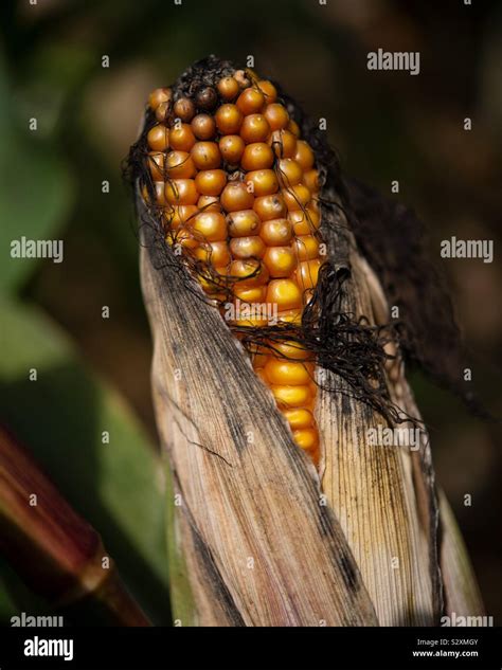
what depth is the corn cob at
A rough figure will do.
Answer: Roughly 263 millimetres.
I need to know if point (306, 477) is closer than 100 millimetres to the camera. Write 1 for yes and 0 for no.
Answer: 0
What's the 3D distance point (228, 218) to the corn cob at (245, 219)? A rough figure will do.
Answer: Roughly 5 millimetres.
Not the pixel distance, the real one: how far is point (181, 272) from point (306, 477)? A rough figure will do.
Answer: Roughly 61 millimetres.
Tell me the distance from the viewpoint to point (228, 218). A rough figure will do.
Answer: Roughly 265 millimetres.
